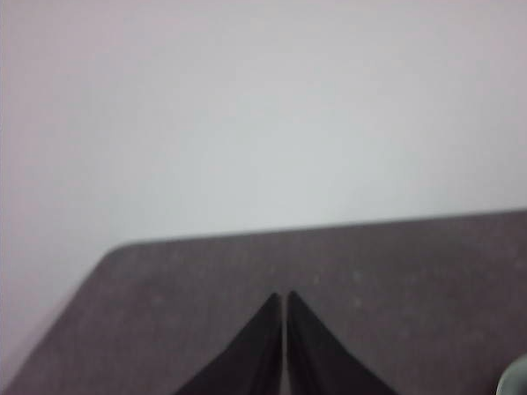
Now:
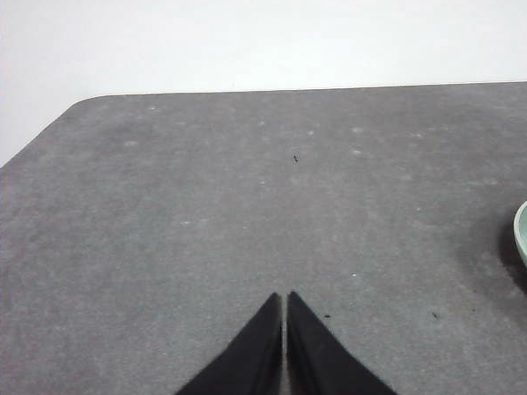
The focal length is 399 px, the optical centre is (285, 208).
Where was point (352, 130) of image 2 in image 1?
[353, 275]
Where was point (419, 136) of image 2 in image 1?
[412, 280]
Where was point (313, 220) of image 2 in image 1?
hidden
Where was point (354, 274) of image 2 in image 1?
out of view
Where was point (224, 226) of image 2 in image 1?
out of view
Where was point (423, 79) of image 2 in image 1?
[413, 212]
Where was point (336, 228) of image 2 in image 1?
out of view
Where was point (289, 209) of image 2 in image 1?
hidden
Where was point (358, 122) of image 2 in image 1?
[357, 265]
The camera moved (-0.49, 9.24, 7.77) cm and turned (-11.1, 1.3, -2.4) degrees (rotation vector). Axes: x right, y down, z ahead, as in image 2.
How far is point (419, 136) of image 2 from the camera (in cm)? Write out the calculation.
Match in image 1: (412, 280)
Lens distortion: small
Without the rotation = (412, 280) rotated by (11.1, -1.3, 2.4) degrees = (399, 207)
Shift in y = 207 − 136 = 71 px
Pixels from centre = 207 − 208 = -1 px
Depth = (focal length × move down − pixels from centre × move ahead) / shift = (399 × 9.24 − (-1) × 7.77) / 71 = (3686.76 − (-7.77)) / 71 = 3694.53 / 71 = 52.0 cm
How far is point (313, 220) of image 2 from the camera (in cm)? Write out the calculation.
Match in image 1: hidden, so can't triangulate
Depth ≈ 36.6 cm
